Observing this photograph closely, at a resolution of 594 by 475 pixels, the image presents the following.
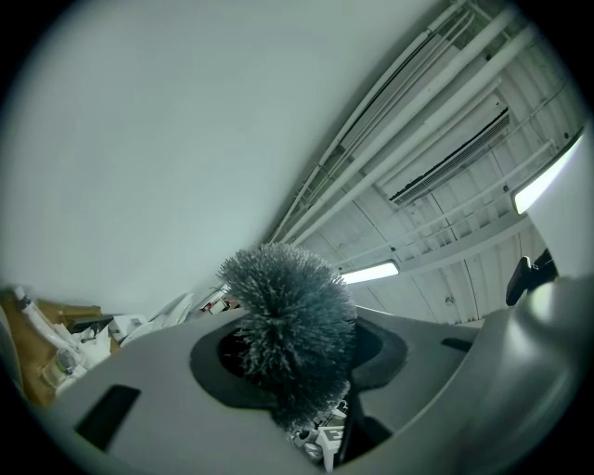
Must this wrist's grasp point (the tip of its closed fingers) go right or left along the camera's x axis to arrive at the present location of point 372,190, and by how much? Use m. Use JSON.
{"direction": "right", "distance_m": 0.766}

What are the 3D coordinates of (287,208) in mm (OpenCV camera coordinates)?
(-167, -445, 2047)

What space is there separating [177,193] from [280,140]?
592 mm

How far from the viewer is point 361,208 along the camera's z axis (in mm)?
1512

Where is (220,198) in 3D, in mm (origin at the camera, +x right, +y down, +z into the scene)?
(-455, -234, 739)

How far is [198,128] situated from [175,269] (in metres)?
1.053

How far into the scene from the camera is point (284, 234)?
2.238 meters

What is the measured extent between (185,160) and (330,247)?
2.051 m

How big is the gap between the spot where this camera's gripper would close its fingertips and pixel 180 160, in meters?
0.577

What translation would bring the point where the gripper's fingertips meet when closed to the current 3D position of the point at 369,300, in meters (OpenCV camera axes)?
(1.311, 1.097, 2.197)

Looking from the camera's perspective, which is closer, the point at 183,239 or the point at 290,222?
the point at 183,239

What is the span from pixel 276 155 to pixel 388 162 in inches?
31.33

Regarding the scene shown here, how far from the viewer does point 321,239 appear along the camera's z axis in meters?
2.195

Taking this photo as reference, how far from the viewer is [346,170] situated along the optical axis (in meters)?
1.060

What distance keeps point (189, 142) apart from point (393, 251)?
199.9 cm

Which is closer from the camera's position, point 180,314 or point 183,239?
point 183,239

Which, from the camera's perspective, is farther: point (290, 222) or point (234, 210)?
point (290, 222)

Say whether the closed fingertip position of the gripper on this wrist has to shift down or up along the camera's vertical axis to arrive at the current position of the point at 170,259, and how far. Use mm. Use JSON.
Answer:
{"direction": "down", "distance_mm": 88}

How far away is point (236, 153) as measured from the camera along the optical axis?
0.549 meters

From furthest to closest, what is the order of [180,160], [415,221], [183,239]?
[415,221] > [183,239] > [180,160]

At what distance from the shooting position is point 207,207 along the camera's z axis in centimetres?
70.4

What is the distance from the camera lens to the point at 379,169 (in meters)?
0.911

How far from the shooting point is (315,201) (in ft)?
5.205

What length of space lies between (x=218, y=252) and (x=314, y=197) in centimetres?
124.2

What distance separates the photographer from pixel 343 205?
127.8cm

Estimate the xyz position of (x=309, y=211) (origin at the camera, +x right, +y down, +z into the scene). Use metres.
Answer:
(0.123, -0.303, 1.545)

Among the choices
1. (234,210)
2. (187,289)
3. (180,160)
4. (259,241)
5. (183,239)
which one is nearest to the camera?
(180,160)
